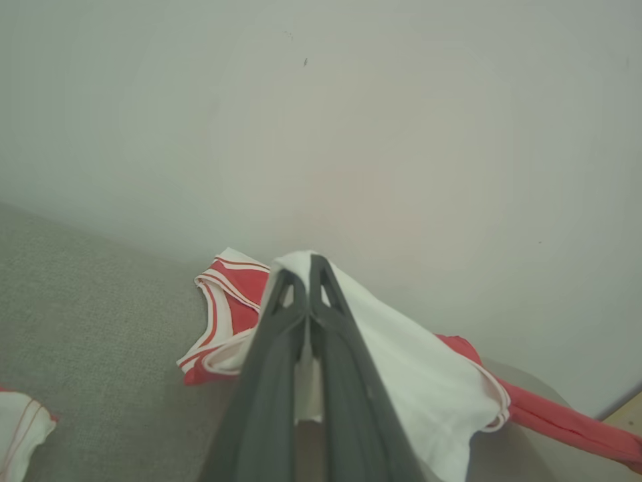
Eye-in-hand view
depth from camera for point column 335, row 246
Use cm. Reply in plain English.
Relative to the camera, point column 335, row 246 sits at a depth of 55.5cm.

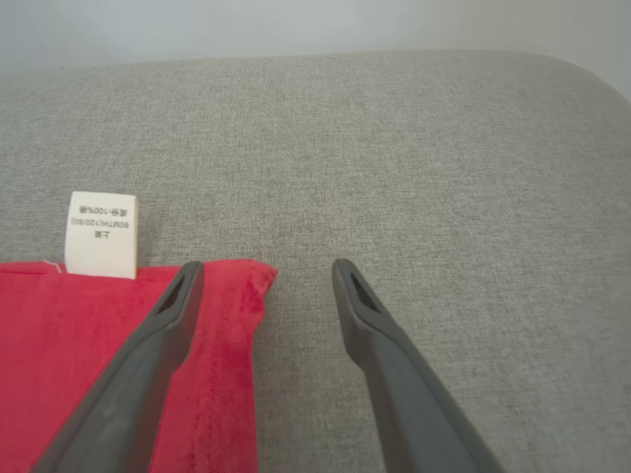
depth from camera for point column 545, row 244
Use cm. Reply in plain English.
Relative to the camera, point column 545, row 244 sits at a depth of 15.8cm.

